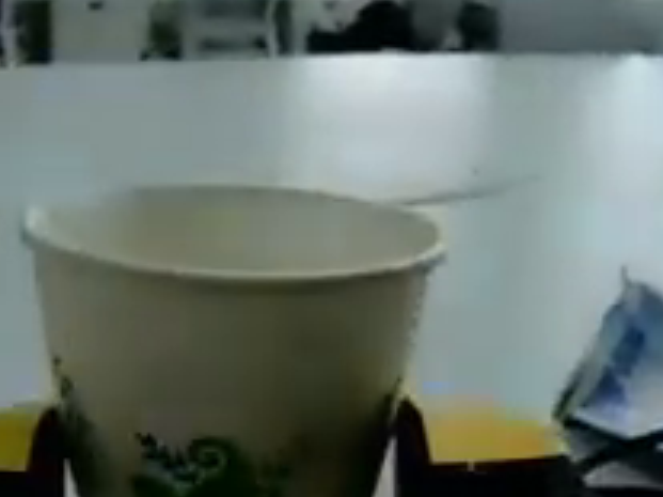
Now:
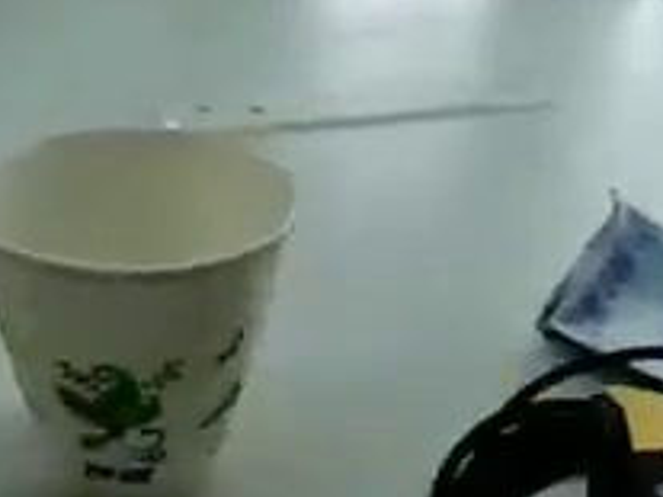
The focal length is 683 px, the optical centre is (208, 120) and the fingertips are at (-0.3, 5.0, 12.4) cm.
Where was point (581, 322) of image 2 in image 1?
[600, 407]
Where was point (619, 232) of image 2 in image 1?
[631, 309]
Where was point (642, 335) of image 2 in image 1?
out of view
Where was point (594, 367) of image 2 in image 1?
[622, 453]
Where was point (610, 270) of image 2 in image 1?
[624, 350]
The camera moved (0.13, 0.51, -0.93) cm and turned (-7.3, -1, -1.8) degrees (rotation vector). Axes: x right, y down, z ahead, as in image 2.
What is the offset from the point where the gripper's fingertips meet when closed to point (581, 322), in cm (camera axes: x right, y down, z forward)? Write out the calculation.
In image 1: (600, 407)
Lens distortion: too large to triangulate
Depth ≈ 21.2 cm
Right of the camera ≈ 13.4 cm
Down from the camera ≈ 7.3 cm
Offset = (right, down, depth) - fingertips = (13.4, 7.3, 21.2) - (-0.3, 5.0, 12.4) = (13.7, 2.3, 8.8) cm
If I closed now, would that point be between the fingertips? no
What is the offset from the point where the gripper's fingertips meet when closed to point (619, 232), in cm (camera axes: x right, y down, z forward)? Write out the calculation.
In image 1: (631, 309)
Lens distortion: too large to triangulate
Depth ≈ 24.4 cm
Right of the camera ≈ 17.1 cm
Down from the camera ≈ 4.7 cm
Offset = (right, down, depth) - fingertips = (17.1, 4.7, 24.4) - (-0.3, 5.0, 12.4) = (17.4, -0.3, 12.0) cm
If I closed now, would that point be between the fingertips? no
